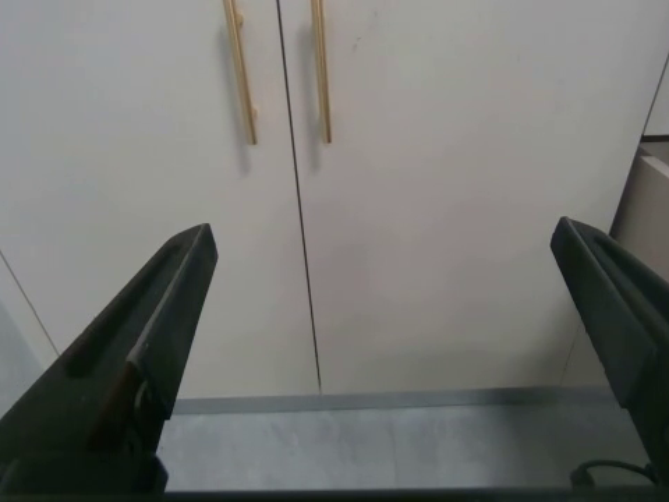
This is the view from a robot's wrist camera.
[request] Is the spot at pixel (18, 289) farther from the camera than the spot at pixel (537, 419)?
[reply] no
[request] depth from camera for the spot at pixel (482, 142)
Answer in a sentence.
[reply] It's roughly 50.7 cm from the lens.
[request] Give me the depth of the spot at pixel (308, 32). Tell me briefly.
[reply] 44.6 cm or so.
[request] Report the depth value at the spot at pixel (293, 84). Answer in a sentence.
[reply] That's 47.4 cm.
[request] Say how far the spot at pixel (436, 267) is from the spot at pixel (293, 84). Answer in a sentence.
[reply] It's about 29.4 cm.
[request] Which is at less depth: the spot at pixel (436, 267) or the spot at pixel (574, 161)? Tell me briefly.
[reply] Looks like the spot at pixel (574, 161).
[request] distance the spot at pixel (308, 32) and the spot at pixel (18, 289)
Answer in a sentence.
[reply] I get 51.6 cm.
